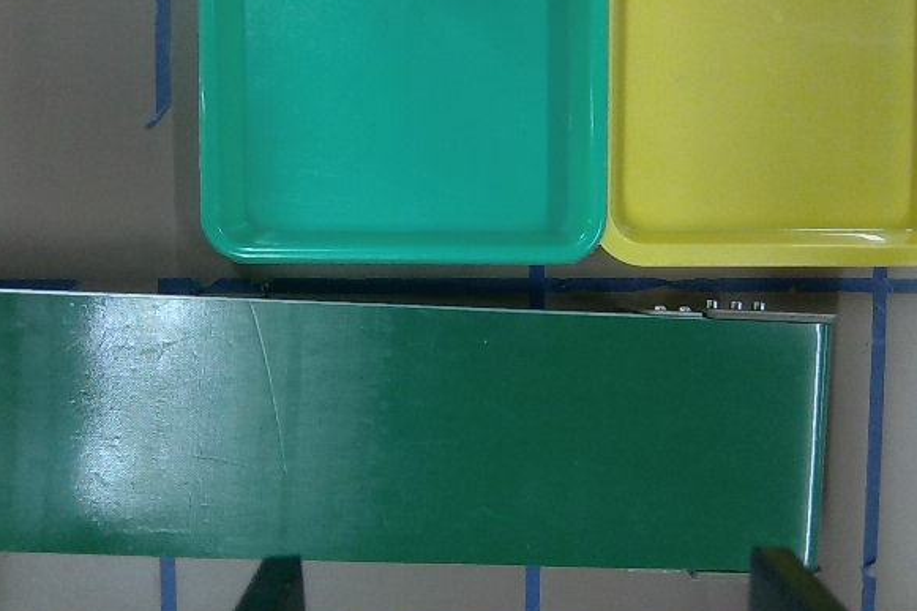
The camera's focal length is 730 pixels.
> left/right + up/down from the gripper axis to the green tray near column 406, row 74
left: 5.2 cm and up: 16.9 cm
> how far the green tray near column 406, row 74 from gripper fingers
37.8 cm
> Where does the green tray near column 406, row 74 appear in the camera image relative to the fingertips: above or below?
above
